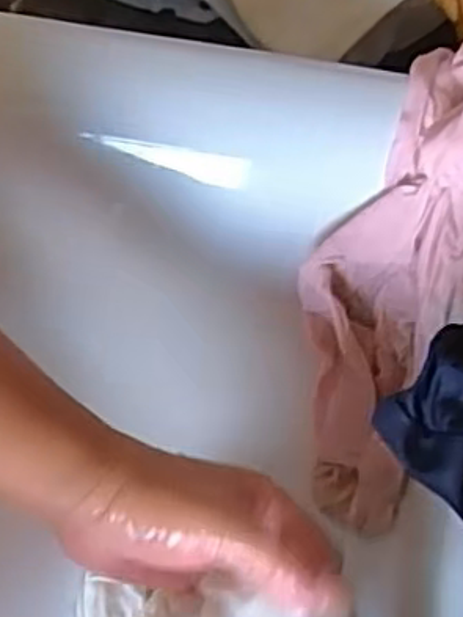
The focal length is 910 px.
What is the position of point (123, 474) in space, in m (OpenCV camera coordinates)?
(-0.041, 0.063, 0.338)

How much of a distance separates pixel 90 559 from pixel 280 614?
8.2cm

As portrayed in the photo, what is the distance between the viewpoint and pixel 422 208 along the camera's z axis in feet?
1.29

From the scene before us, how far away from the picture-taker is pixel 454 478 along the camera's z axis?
0.31m

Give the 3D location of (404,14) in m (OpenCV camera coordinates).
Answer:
(0.086, -0.146, 0.475)

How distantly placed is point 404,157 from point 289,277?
0.08m

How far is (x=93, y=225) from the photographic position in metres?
0.43

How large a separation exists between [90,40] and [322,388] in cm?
19.5

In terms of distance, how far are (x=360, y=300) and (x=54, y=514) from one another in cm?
17.7

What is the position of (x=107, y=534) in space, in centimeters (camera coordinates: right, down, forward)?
(-4.8, 8.8, 34.5)

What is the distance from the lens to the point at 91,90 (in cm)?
42.3

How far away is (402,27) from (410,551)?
0.872ft

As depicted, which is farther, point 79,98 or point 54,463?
point 79,98

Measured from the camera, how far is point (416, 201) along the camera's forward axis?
39.1cm

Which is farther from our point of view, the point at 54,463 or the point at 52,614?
the point at 52,614

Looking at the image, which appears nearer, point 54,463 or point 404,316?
point 54,463

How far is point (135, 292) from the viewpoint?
44.0 centimetres

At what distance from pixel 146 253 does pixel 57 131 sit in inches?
2.75

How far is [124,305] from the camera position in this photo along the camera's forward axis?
0.44m

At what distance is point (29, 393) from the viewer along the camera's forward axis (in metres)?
0.34

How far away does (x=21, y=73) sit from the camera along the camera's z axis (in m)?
0.42
